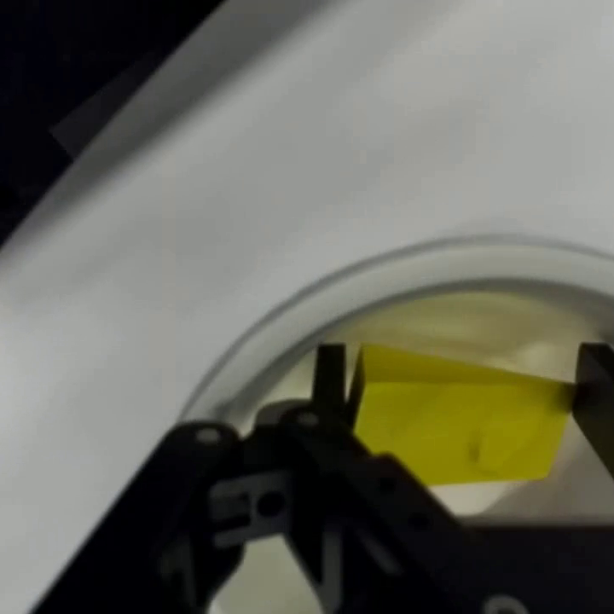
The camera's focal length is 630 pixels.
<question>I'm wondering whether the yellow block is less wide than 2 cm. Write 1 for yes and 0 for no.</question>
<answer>0</answer>
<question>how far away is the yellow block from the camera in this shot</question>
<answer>16 cm</answer>
